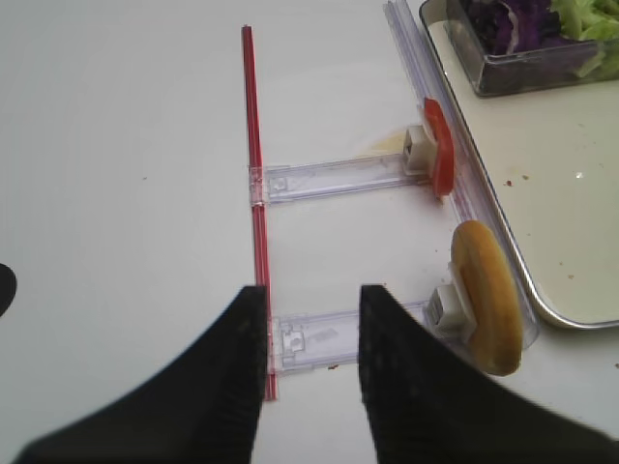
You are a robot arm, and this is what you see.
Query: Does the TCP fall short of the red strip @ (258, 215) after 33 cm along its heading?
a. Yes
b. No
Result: b
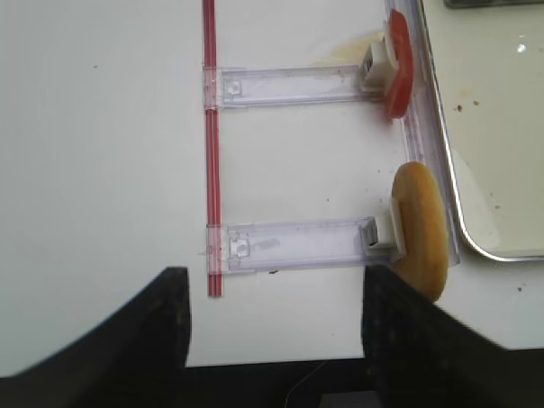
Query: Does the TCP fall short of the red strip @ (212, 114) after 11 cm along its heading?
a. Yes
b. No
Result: a
